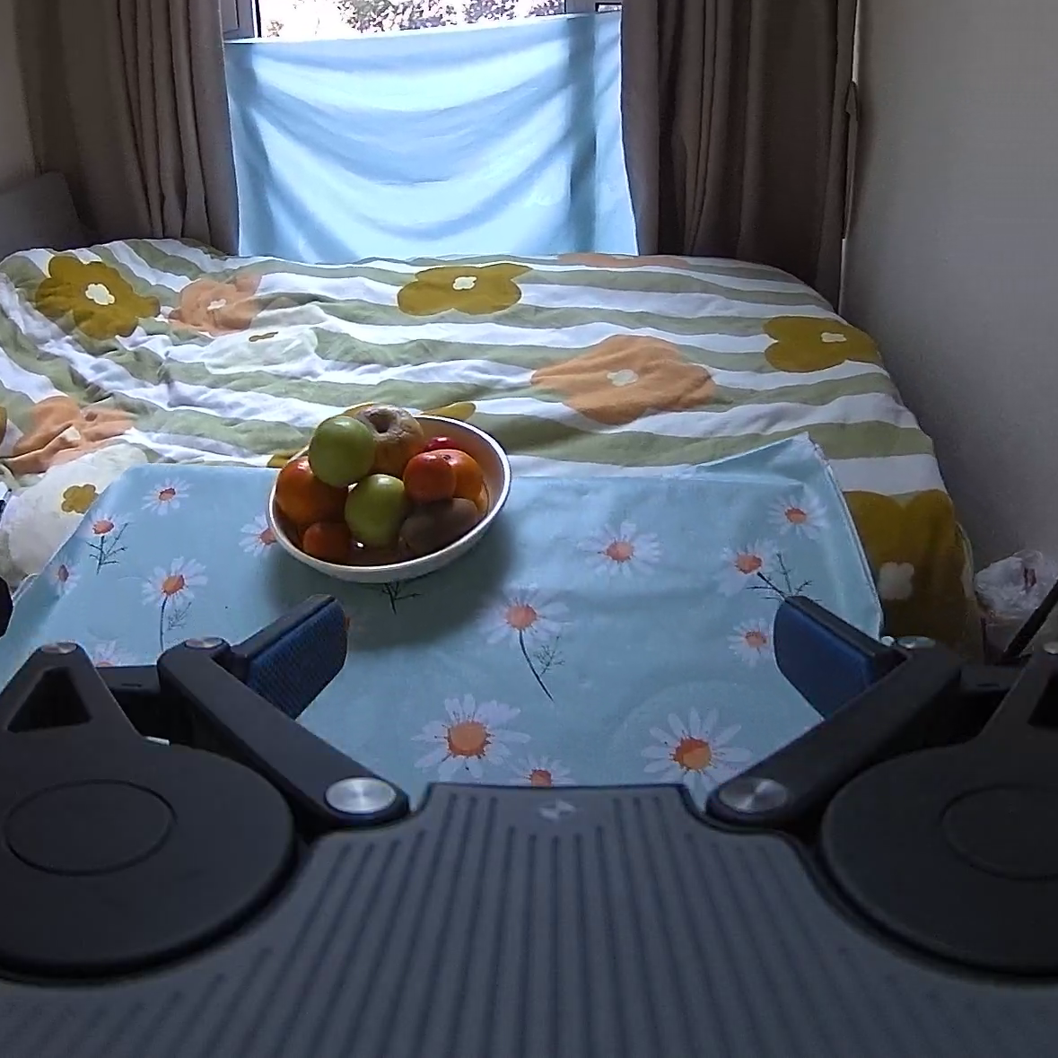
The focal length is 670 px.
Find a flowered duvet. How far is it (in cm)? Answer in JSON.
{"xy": [457, 341], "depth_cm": 117.7}
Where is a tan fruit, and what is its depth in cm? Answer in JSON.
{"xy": [391, 428], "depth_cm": 53.7}
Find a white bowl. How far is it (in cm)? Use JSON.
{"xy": [488, 520], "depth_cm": 48.1}
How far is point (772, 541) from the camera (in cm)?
50.1
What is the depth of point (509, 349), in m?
1.15
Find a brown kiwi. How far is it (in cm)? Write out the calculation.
Position in the image: (441, 522)
Endpoints: (400, 543), (475, 505)
Apparent size = √((475 − 400)² + (543 − 505)²) = 84 px
True size ≈ 6.2 cm
Distance = focal length × true size / apparent size = 670 × 6.2 / 84 = 49.5 cm
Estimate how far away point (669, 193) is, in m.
1.59
